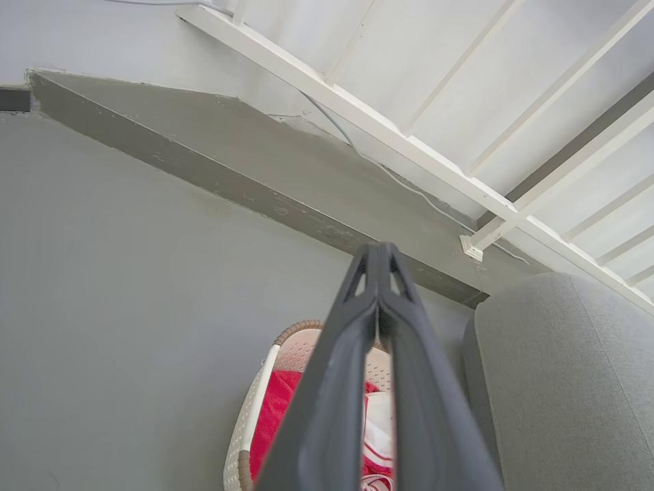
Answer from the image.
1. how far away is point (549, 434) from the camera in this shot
45.1 centimeters
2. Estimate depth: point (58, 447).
37.2 centimeters
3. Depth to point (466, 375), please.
67.6 centimeters
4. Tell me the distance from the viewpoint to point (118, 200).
57.1 centimeters
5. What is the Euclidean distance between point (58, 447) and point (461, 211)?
104.3 centimeters
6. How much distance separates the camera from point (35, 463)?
35.5 centimeters
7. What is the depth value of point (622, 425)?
39.1 centimeters
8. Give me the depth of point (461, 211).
105.1 centimeters
